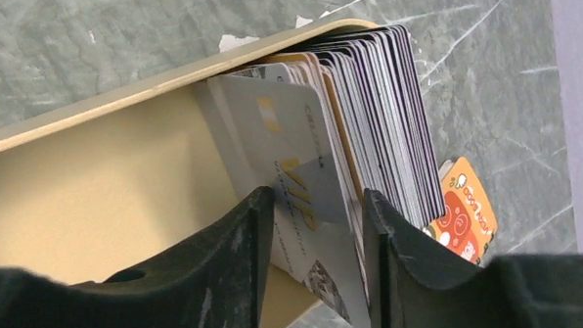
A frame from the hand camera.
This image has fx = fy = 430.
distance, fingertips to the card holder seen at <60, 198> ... 9 cm
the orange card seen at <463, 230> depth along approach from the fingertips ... 6 cm
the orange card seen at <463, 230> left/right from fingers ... right: 9 cm
